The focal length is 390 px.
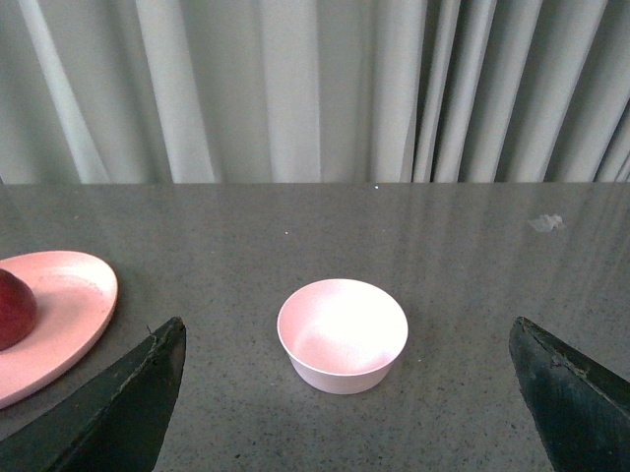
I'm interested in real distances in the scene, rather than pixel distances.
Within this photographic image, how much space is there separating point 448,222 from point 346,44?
316 millimetres

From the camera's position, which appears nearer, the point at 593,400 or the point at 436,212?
the point at 593,400

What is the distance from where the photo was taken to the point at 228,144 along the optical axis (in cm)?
71.1

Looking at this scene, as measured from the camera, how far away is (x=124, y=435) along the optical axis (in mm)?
73

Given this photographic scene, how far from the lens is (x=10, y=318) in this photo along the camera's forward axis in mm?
383

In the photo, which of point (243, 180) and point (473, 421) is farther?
point (243, 180)

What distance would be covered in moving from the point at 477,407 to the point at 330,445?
0.134 metres

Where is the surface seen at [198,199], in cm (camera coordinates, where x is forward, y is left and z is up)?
(68.2, 20.4, 7.2)

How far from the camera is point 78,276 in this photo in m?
0.480

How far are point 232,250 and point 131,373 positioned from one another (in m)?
0.476

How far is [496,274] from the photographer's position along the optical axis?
49.7 centimetres

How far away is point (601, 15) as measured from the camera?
0.540m

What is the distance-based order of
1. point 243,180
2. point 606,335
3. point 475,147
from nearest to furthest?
point 606,335
point 475,147
point 243,180

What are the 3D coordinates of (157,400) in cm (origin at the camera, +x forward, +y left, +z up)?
(8.4, 3.4, -3.5)

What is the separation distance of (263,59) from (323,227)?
28.2 centimetres

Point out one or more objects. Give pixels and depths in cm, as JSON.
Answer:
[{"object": "apple", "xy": [15, 310], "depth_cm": 38.9}, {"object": "bowl", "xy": [342, 335], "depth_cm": 41.2}]

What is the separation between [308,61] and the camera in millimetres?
595

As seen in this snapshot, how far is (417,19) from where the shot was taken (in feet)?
1.768
